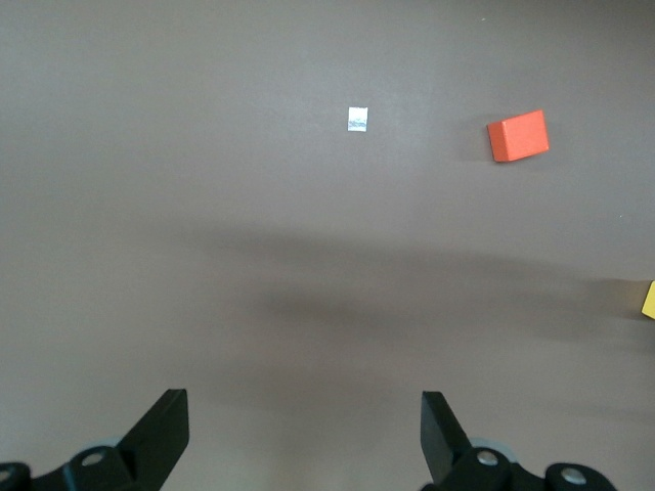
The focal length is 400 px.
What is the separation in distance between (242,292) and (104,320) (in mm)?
211

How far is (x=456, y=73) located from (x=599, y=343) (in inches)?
17.02

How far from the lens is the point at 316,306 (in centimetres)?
56.7

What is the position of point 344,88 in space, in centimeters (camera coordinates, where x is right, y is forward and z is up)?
(1.7, 50.2, 20.5)

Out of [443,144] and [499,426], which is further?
[499,426]

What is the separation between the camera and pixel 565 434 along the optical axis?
0.603 meters

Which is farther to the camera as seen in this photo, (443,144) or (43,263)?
(43,263)

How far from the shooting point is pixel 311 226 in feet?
1.778

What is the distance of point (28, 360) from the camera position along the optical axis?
595mm

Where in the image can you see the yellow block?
[650, 301]

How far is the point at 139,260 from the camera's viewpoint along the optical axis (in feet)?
1.828

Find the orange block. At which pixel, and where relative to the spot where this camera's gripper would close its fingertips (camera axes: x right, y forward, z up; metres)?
(519, 136), offset (0.232, 0.299, 0.196)

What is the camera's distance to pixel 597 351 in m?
0.573

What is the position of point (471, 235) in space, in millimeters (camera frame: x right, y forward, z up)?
(192, 540, 19)

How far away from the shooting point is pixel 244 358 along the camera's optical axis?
0.587m

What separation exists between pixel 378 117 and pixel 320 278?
0.229 m

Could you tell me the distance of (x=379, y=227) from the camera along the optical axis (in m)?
0.540

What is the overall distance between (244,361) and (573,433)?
51.4 cm

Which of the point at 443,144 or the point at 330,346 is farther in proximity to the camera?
the point at 330,346
